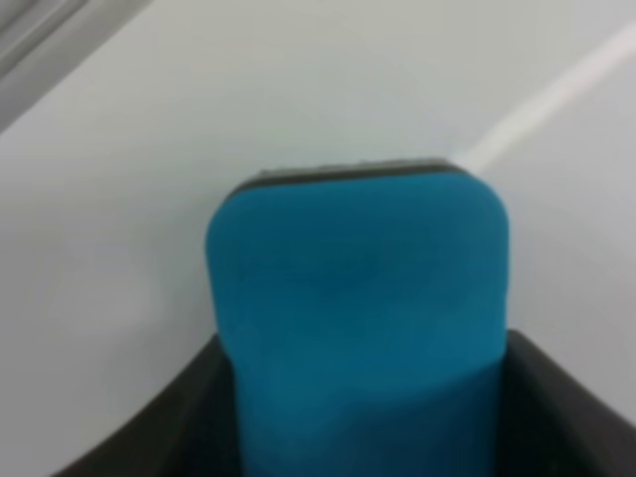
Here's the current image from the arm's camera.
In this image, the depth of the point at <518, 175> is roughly 137 millimetres.
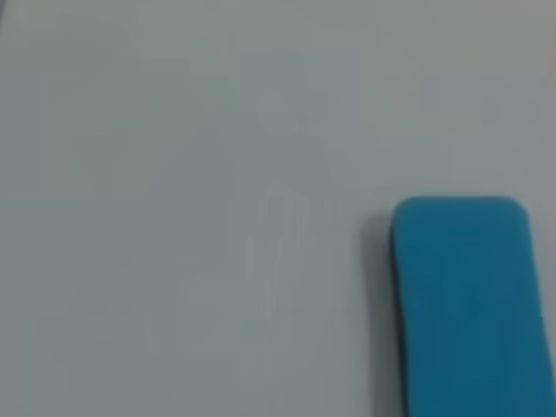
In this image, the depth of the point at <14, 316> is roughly 417 millimetres.
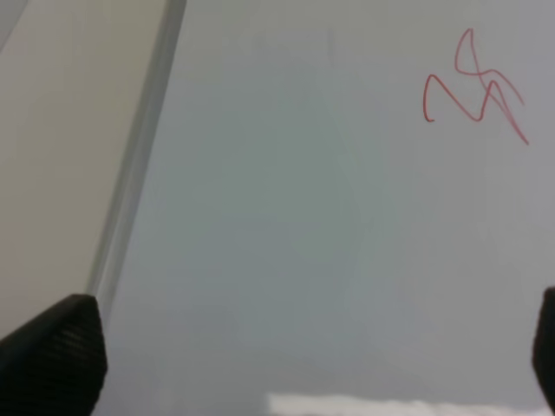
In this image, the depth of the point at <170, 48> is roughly 537 millimetres.
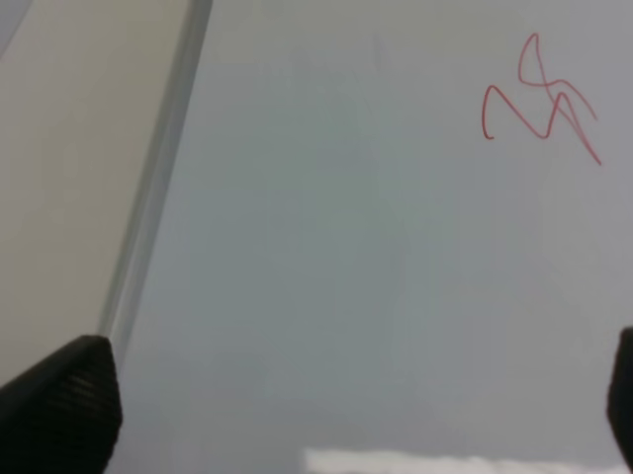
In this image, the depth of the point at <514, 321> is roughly 385 millimetres.
